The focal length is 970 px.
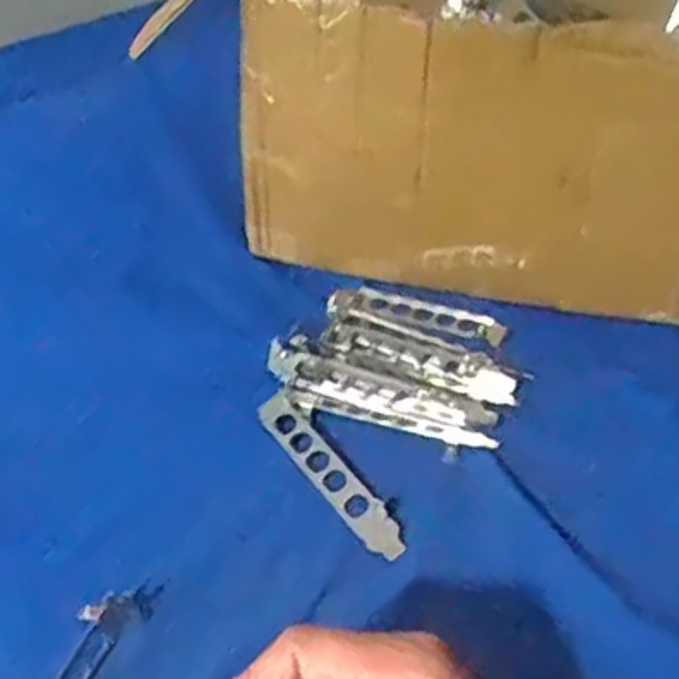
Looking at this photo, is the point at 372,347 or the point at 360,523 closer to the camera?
the point at 360,523

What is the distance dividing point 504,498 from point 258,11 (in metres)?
0.30

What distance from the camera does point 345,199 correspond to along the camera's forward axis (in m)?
0.61

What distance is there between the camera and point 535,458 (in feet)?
1.73

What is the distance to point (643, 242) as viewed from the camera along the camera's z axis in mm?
578

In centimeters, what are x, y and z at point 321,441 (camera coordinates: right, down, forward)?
(-1.0, 5.6, 52.8)

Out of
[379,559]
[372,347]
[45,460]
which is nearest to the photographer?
[379,559]

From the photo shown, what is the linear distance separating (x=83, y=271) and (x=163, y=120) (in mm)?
117

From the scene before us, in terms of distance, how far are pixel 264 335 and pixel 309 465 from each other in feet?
0.37

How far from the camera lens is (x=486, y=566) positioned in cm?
46.9

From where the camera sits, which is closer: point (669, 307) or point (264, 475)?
point (264, 475)

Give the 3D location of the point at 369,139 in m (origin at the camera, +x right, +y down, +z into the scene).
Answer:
(0.018, -0.117, 0.572)

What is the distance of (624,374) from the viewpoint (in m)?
0.57

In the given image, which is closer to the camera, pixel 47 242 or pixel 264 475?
pixel 264 475

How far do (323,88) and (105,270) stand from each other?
0.593 feet

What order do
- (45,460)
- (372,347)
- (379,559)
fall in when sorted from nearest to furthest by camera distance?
(379,559)
(45,460)
(372,347)

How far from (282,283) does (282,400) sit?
0.12 m

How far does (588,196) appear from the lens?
56.5 centimetres

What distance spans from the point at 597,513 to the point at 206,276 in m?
0.28

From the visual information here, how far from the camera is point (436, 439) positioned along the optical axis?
0.53 metres

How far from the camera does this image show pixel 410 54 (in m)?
0.52

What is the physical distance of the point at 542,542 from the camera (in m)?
0.48

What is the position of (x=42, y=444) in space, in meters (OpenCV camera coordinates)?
(-0.165, 0.059, 0.542)
